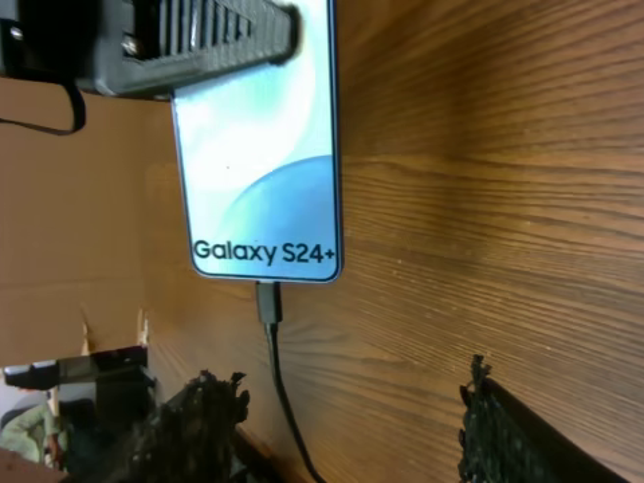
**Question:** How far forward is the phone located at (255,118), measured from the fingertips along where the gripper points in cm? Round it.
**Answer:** 12 cm.

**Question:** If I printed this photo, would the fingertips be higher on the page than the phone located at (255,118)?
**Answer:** No.

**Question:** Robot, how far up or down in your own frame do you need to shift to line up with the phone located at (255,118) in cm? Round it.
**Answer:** Up 4 cm.

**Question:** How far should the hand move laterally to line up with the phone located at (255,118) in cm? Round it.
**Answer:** Left 4 cm.

